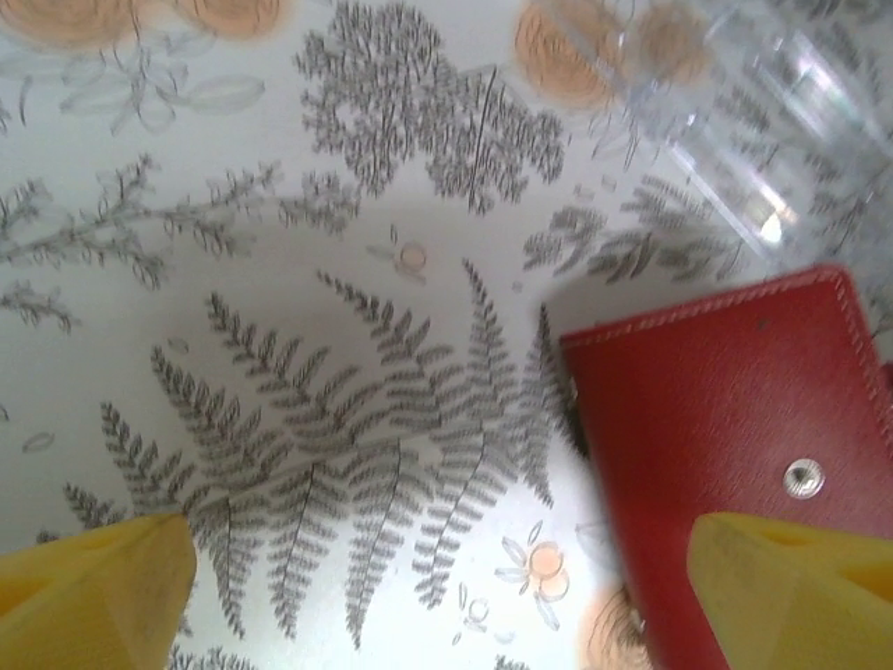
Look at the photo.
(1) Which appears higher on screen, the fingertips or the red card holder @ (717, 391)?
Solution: The red card holder @ (717, 391) is higher in the image.
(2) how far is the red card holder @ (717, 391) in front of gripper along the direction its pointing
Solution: Still 5.6 centimetres.
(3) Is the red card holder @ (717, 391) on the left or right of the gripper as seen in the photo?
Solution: Right, as far as I can tell.
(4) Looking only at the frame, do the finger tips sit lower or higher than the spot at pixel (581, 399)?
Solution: The finger tips are lower in the frame.
